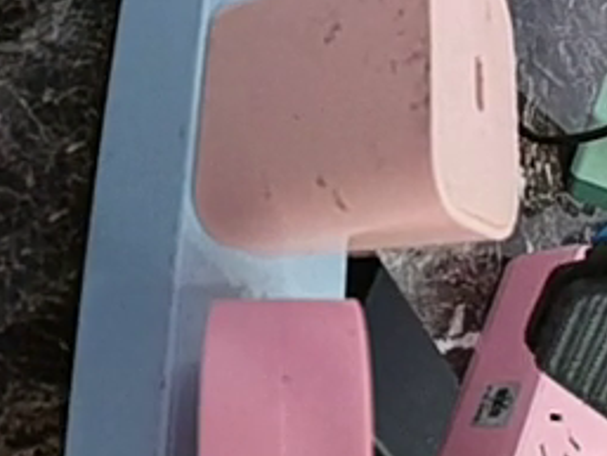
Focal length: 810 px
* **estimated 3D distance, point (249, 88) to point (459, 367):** 0.160 m
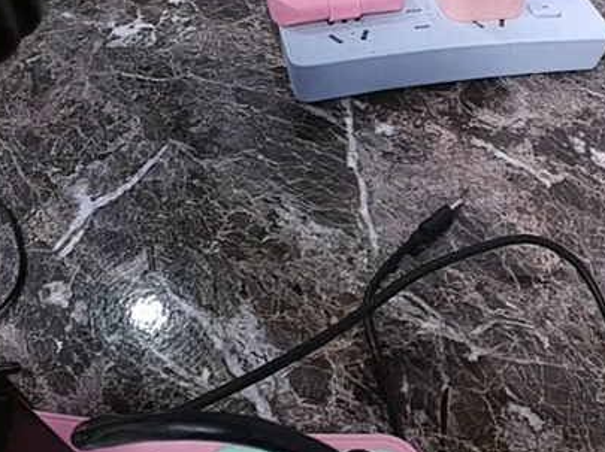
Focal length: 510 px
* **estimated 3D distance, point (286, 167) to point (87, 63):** 0.138 m
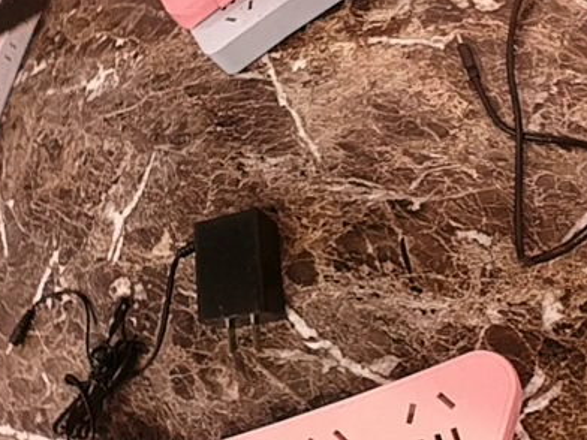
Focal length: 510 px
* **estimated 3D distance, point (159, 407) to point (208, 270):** 0.083 m
